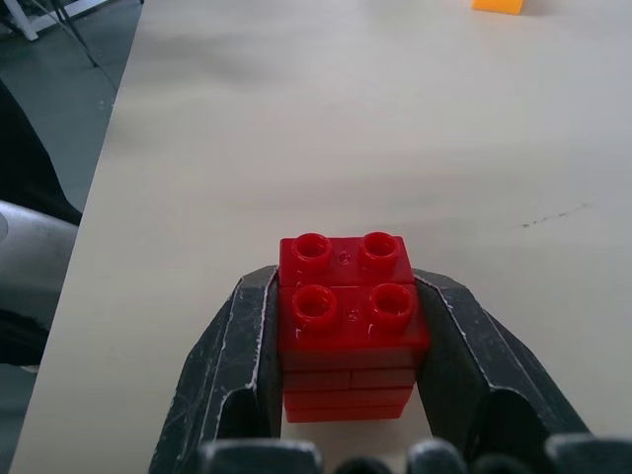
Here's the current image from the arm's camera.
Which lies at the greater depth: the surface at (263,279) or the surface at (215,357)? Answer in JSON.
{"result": "surface at (263,279)"}
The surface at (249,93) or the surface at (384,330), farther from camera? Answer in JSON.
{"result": "surface at (249,93)"}
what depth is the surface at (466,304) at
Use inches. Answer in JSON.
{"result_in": 2.9}
